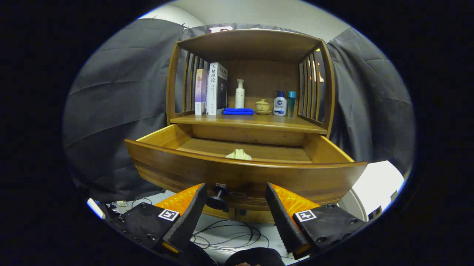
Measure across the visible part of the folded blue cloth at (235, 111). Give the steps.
Real span ~ 13.4 cm
Edges: (223, 111), (254, 112)
Span in the image = sqrt((254 - 223)**2 + (112 - 111)**2) = 31 px
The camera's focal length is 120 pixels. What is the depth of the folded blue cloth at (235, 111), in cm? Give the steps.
Distance from the camera = focal length * real span / span in the image = 120 * 13.4 / 31 = 51.9 cm
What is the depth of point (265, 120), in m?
0.394
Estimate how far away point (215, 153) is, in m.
0.390
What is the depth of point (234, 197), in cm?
16.5
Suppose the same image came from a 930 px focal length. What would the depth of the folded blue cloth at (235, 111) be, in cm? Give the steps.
Distance from the camera = focal length * real span / span in the image = 930 * 13.4 / 31 = 402.0 cm
